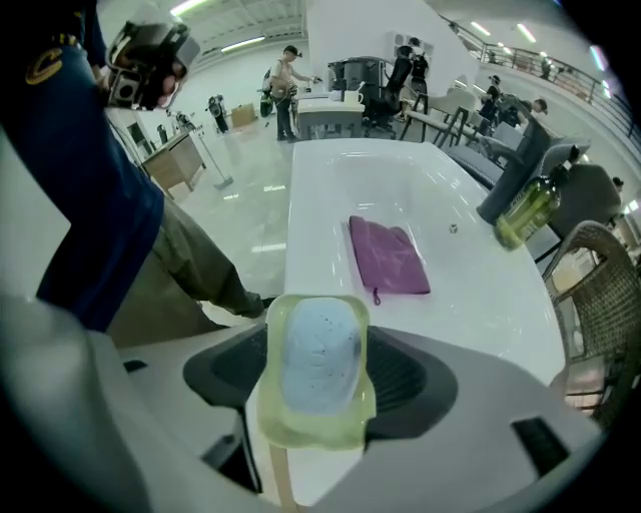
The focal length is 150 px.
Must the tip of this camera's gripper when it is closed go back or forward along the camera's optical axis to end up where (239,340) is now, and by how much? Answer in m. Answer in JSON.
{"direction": "back", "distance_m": 0.047}

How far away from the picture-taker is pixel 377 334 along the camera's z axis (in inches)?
2.87

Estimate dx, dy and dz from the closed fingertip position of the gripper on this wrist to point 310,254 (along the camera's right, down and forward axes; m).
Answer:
(-0.003, -0.050, 0.065)

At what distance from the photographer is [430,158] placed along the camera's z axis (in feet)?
0.97

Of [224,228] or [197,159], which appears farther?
[197,159]

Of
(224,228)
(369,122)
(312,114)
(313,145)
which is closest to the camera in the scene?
(313,145)

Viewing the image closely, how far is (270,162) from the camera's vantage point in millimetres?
1829

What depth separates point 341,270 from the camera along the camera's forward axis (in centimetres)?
16.2

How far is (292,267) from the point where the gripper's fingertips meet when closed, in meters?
0.07

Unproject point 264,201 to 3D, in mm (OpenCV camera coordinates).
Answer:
(-547, -503, 1418)

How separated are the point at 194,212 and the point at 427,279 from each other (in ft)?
6.88

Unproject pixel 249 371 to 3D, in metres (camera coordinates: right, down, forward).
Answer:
(-0.037, 0.063, 0.063)

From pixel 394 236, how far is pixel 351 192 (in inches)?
5.39

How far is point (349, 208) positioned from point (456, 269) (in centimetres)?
23.5

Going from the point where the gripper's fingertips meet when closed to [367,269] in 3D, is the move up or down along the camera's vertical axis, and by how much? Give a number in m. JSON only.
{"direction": "up", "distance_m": 0.027}

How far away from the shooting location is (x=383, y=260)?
0.24 meters

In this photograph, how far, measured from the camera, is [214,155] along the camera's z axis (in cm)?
215.9

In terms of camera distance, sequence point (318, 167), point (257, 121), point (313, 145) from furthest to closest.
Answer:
point (257, 121)
point (313, 145)
point (318, 167)

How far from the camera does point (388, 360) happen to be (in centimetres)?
6.0

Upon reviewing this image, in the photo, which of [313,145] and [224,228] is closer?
[313,145]

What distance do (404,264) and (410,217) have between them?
0.418 feet

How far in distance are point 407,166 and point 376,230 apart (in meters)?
0.19

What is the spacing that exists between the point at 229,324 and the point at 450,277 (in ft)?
3.60

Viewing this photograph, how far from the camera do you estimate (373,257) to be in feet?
0.77

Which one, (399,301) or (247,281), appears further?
(247,281)

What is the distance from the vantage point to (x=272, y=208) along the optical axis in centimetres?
135.9

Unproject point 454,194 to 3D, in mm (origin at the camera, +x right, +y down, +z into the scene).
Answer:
(268, -114, 229)
